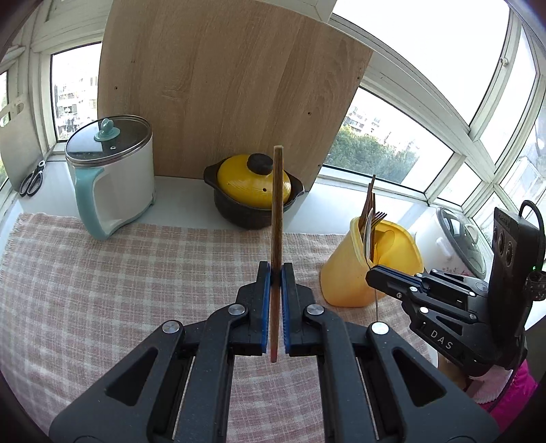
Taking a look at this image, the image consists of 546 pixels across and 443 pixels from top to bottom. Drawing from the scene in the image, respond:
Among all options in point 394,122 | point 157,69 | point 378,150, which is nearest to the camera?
point 157,69

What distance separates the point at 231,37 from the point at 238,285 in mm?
438

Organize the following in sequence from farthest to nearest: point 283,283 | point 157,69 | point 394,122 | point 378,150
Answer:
point 378,150 → point 394,122 → point 157,69 → point 283,283

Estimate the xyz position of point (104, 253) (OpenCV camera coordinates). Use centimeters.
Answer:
(-28.9, 6.3, 27.0)

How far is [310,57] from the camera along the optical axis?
0.325m

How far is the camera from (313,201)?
0.553 m

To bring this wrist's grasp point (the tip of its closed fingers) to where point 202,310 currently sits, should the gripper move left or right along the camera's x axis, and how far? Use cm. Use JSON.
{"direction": "left", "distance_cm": 10.6}

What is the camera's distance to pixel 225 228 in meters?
0.399

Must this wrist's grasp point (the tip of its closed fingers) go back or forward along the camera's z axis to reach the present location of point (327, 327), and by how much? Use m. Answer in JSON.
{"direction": "back", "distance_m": 0.061}

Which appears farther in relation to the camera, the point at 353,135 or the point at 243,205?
the point at 353,135

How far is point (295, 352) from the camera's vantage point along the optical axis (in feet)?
0.222

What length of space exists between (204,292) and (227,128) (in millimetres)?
319

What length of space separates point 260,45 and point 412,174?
81.6 centimetres

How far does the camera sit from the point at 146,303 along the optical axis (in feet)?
0.825

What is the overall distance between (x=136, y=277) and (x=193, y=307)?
10.4 cm

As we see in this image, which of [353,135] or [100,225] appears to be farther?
[353,135]

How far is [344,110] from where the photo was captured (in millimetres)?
423

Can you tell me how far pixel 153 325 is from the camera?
234 mm

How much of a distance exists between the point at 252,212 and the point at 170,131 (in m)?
0.247

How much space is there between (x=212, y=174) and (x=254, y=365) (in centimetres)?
32.9

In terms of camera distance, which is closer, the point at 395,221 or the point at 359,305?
the point at 359,305

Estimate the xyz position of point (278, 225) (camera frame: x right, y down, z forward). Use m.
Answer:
(0.003, 0.005, 0.117)

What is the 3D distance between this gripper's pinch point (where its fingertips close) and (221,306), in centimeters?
20.8

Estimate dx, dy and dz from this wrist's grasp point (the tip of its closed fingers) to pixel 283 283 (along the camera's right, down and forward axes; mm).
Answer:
(5, 0, -27)

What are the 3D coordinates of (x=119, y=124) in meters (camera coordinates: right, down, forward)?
(-0.281, -0.167, 0.282)

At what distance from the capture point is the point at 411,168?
2.460 ft

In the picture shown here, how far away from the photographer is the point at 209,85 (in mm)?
330
